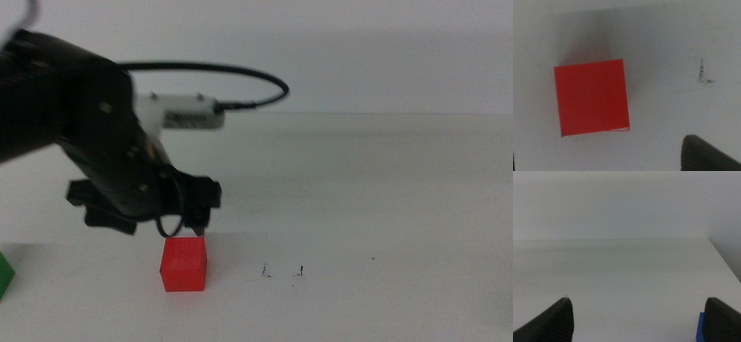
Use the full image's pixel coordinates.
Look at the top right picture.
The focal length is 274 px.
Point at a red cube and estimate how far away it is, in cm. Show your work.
Location: (590, 97)
Edge pixels: (557, 101), (627, 94)
Apparent size = sqrt((627 - 557)^2 + (101 - 94)^2) = 70 px
True size: about 4.8 cm
Depth = focal length * true size / apparent size = 274 * 4.8 / 70 = 18.8 cm
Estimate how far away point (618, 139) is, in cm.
24.3
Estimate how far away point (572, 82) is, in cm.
18.6
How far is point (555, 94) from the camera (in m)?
0.24
